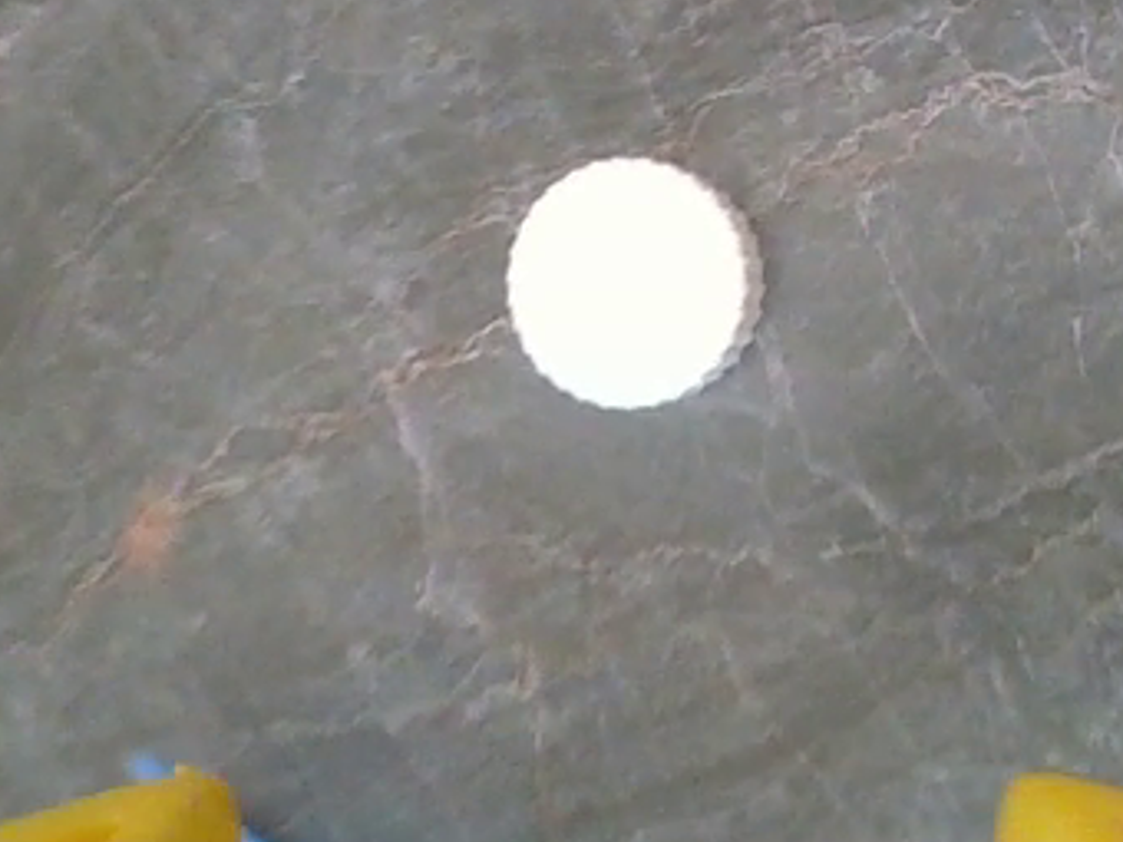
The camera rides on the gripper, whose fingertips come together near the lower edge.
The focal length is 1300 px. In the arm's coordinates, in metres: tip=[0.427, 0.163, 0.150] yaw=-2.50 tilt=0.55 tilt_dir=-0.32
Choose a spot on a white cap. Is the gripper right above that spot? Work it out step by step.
White cap: at (632, 255)
Spot straight below the gripper: (867, 553)
Offset right in the picture ≈ -0.036 m
Offset up in the picture ≈ 0.049 m
Picture right, in the arm's axes = (cos(yaw), sin(yaw)) = (cos(-2.50), sin(-2.50)) = (-0.801, -0.598)
Picture up, in the arm's axes = (-sin(yaw), cos(yaw)) = (0.598, -0.801)
Move = offset right × picture right + offset up × picture up = -0.036 × (-0.801, -0.598) + 0.049 × (0.598, -0.801) = (0.058, -0.018) m
Goal = tip + move = (0.427, 0.163) + (0.058, -0.018) = (0.485, 0.145) m
Length of the move = √(0.058² + (-0.018)²) = 0.061 m
Lined up (within 0.02 m)? 0.061 ≥ 0.02, so no
